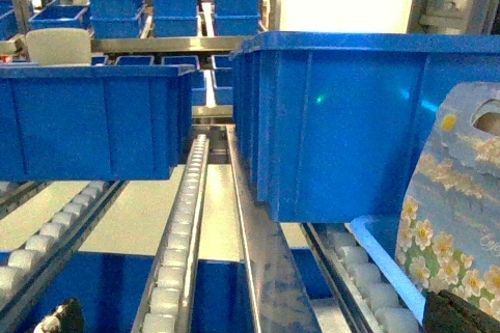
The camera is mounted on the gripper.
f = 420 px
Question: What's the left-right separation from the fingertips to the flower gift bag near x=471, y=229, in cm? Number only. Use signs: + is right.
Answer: 14.4

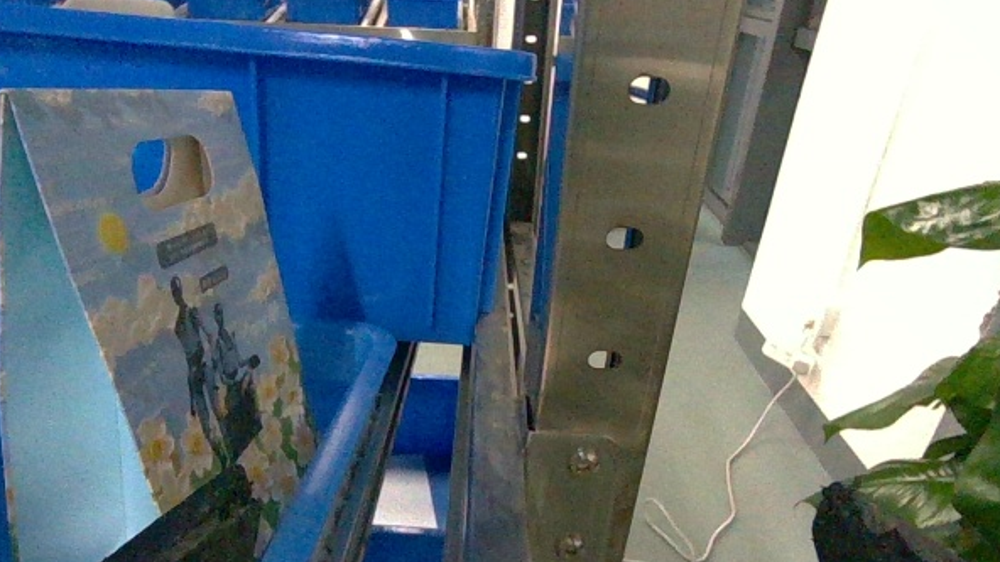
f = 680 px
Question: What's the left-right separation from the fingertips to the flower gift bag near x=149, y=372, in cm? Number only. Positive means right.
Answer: -10.1

